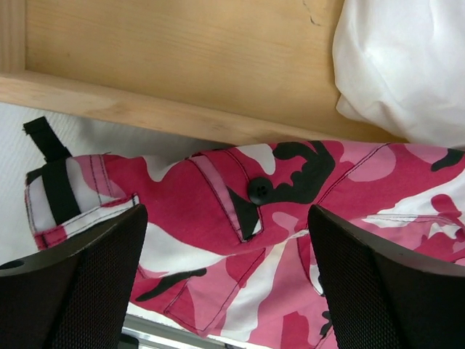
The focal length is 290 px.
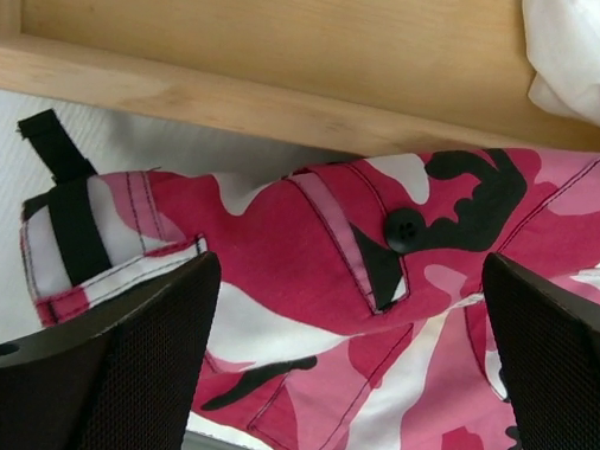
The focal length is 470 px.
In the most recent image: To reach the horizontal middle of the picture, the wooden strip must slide right.
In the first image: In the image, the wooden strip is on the left.
